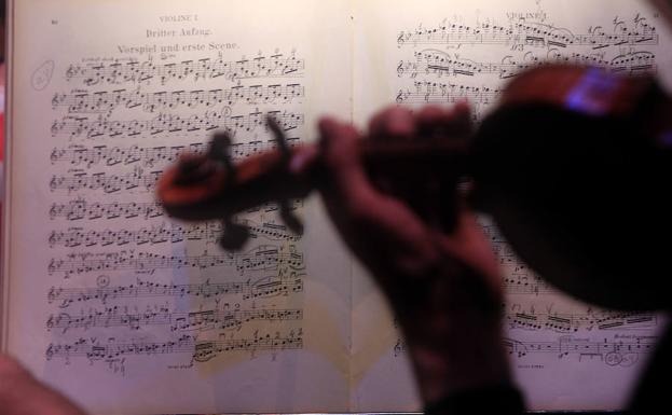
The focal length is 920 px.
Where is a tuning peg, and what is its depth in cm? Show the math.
Location: (221, 151)
Edge pixels: (216, 133), (229, 174)
Size in pixels = √((229 - 216)² + (174 - 133)²) = 43 px
Actual size ≈ 2.5 cm
Depth = focal length · actual size / size in pixels = 920 · 2.5 / 43 = 53.5 cm
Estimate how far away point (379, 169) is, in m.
0.465
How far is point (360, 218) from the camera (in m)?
0.476
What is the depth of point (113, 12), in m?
0.548
